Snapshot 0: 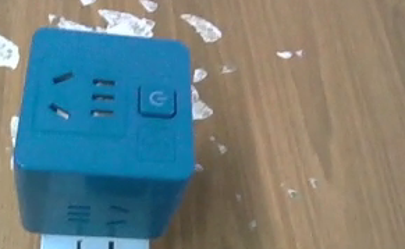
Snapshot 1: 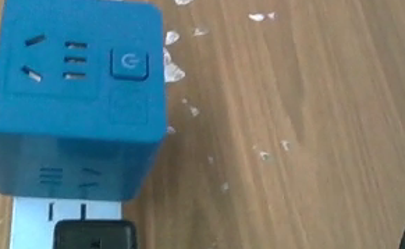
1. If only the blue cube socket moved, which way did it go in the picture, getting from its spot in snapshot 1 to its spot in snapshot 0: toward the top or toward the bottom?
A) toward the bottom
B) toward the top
A) toward the bottom
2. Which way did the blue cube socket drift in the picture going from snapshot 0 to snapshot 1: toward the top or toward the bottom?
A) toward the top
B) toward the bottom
A) toward the top
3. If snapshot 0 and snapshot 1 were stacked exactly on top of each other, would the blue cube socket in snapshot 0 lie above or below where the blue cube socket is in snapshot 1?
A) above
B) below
B) below
